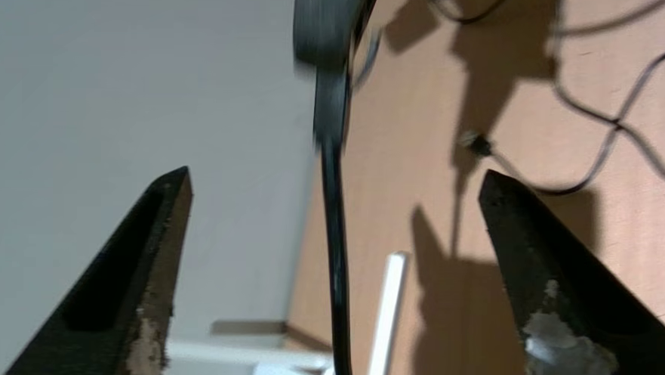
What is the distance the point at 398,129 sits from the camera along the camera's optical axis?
484 mm

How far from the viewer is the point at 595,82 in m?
0.367

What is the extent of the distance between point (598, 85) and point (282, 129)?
28.9 cm

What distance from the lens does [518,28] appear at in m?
0.416

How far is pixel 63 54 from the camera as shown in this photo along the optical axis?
35.9cm

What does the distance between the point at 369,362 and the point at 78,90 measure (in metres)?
0.337

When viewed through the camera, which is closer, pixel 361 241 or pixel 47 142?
pixel 47 142

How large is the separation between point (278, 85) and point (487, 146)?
0.224m

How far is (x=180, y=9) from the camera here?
0.432 m

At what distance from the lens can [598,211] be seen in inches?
13.66

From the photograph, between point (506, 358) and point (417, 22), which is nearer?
point (506, 358)

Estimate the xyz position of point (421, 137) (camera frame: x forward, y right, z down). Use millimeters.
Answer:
(464, 80, -45)

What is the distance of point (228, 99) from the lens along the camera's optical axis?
1.546 feet

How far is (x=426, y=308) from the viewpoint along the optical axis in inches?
16.83

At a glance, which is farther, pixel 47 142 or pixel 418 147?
pixel 418 147

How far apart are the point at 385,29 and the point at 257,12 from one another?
0.131 metres

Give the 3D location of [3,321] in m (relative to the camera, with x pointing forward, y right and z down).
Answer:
(0.329, -0.234, 0.095)

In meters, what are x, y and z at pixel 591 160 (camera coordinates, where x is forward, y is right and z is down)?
(0.357, 0.178, -0.018)

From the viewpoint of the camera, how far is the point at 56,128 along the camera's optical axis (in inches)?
13.98

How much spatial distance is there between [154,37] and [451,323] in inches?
13.58

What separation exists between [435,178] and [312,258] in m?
0.160
